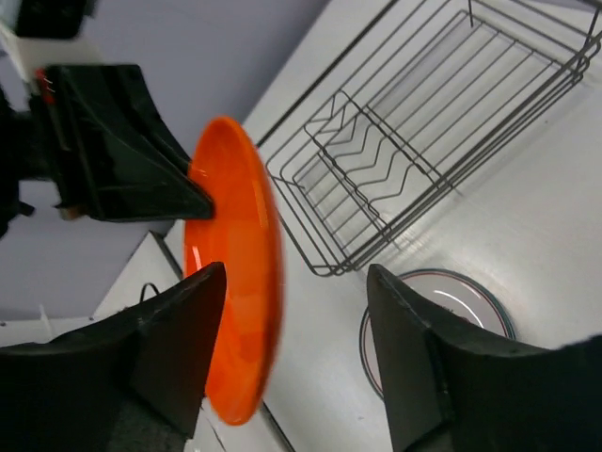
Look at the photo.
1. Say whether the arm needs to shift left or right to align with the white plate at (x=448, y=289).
right
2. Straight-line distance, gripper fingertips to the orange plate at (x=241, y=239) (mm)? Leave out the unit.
59
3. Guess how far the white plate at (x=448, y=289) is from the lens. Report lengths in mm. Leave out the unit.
447
